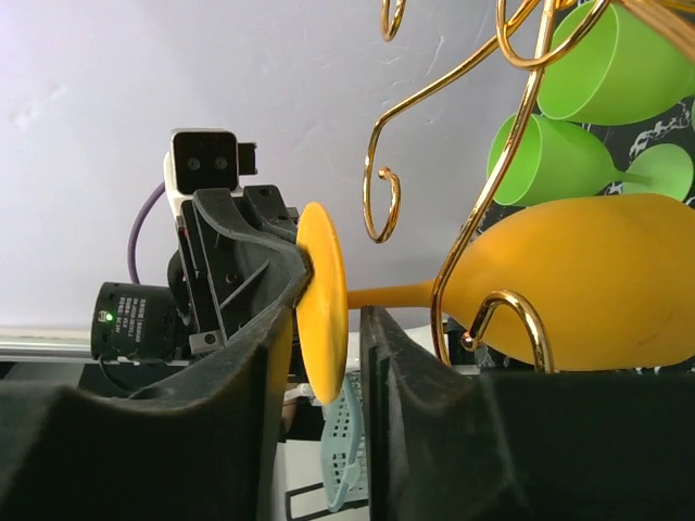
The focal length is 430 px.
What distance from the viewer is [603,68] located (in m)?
0.347

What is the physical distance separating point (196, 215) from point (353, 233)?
1.700 ft

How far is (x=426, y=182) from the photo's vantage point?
734 millimetres

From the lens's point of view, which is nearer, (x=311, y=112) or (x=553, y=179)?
(x=553, y=179)

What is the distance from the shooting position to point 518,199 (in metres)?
0.370

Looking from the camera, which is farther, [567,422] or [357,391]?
[357,391]

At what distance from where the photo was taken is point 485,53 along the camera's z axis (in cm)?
14.8

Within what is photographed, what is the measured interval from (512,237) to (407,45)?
0.546m

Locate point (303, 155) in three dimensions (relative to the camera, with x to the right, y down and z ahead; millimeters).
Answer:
(-71, -173, 679)

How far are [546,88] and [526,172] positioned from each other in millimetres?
77

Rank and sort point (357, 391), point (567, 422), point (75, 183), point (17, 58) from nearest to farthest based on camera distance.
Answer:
point (567, 422) < point (17, 58) < point (75, 183) < point (357, 391)

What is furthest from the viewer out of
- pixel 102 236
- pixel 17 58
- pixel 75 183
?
pixel 102 236

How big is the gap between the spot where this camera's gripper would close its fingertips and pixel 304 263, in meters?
0.030

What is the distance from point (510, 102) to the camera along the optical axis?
0.678 metres

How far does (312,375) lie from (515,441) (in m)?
0.135

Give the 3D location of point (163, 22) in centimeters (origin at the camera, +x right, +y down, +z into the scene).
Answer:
(-24.6, -32.3, 56.3)

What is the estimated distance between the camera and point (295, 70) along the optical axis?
0.617 metres

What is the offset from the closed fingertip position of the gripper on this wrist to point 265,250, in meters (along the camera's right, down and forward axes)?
(-0.031, -0.024, 0.054)

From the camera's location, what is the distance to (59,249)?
0.692m

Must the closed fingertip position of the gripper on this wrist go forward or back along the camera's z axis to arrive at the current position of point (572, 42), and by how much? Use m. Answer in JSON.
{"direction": "back", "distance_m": 0.040}

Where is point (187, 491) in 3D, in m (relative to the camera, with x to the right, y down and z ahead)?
(-0.024, 0.034, 0.064)

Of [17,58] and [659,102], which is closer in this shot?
[659,102]

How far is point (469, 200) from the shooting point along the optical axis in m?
0.762

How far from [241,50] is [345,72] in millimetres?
151

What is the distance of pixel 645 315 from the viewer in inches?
6.42

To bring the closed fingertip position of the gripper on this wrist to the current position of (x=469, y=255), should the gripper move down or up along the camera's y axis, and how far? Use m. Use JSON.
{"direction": "up", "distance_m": 0.021}

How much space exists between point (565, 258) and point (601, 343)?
0.117 feet
